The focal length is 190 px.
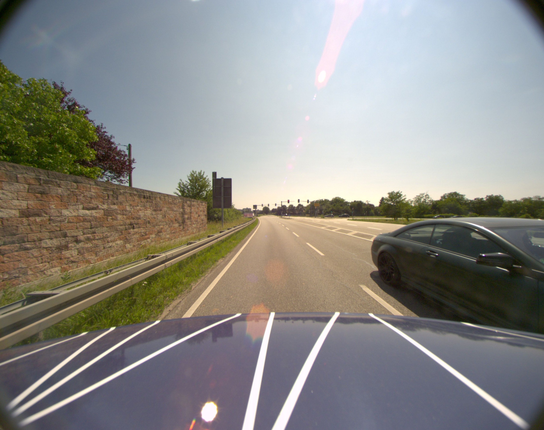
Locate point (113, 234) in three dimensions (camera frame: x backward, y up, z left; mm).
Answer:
(-5518, -510, 4624)

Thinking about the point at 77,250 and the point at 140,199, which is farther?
the point at 140,199

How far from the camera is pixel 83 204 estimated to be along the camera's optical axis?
4634 millimetres

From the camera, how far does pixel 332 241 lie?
11.2 metres

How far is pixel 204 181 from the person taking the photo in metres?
25.0

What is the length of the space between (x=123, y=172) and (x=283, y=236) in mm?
9855

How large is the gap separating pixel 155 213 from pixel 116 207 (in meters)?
2.03

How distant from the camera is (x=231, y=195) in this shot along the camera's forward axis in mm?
18501

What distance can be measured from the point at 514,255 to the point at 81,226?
8.71 metres

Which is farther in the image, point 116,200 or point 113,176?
point 113,176

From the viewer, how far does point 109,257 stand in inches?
213

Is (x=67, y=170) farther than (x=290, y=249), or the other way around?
(x=290, y=249)

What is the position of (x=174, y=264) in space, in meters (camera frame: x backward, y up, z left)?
(-4.49, -1.12, 2.31)

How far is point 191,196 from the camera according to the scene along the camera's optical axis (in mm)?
23437

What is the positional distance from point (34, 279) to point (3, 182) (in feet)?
6.01

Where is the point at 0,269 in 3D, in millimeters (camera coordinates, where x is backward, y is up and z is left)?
(-3193, -866, 4558)

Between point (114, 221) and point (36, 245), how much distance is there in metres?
1.96

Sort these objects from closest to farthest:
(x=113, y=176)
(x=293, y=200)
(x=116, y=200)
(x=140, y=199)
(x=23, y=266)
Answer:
(x=23, y=266) < (x=116, y=200) < (x=140, y=199) < (x=113, y=176) < (x=293, y=200)

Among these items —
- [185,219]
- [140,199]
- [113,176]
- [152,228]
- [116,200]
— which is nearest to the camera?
[116,200]

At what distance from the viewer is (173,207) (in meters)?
9.16

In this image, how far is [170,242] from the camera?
8833 millimetres

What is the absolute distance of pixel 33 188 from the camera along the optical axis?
3634 millimetres

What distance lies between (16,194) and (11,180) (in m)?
0.25
